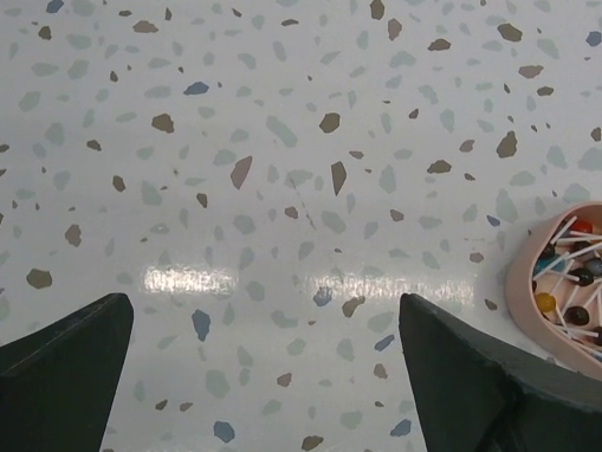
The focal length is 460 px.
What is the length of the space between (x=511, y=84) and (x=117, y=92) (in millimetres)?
318

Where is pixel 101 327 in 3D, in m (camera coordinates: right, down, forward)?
(-0.053, 0.027, 0.121)

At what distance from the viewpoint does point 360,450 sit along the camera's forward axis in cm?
30.9

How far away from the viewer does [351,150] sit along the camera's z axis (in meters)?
0.359

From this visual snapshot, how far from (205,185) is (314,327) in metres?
0.133

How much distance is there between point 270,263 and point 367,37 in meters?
0.204

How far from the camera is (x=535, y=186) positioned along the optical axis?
35.7 cm

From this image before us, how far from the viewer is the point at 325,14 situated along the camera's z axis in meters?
0.386

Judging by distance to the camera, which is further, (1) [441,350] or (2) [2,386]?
(1) [441,350]

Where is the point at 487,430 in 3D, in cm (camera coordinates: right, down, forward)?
(3.5, 3.8, 8.5)

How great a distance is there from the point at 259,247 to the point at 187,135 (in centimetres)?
10.6

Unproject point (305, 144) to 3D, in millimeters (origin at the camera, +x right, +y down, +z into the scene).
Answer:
(3, -63, 359)

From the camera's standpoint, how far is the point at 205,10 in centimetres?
38.4

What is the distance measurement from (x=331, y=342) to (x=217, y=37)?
26.0cm

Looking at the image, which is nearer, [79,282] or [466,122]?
[79,282]

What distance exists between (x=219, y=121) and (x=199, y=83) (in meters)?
0.037

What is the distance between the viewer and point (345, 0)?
390 millimetres

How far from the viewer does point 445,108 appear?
1.214 feet

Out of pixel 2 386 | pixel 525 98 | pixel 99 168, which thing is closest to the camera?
pixel 2 386

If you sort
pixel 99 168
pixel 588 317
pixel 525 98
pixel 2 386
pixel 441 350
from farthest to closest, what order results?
pixel 525 98 → pixel 99 168 → pixel 588 317 → pixel 441 350 → pixel 2 386

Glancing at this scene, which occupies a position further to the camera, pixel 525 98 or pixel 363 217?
pixel 525 98

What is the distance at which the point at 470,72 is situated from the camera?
1.241 ft

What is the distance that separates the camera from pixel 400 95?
0.371 metres
